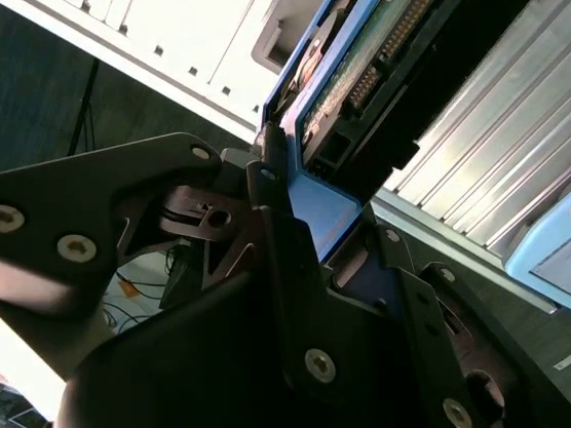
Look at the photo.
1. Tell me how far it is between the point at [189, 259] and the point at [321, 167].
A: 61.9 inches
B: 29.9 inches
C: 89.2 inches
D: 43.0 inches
D: 43.0 inches
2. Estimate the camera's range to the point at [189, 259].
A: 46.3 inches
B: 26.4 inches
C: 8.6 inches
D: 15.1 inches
A: 46.3 inches
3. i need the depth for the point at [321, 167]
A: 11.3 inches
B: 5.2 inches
B: 5.2 inches
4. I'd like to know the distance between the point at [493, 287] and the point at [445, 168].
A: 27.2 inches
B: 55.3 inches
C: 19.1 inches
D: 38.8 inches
B: 55.3 inches
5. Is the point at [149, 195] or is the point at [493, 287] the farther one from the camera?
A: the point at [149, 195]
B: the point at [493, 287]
B: the point at [493, 287]
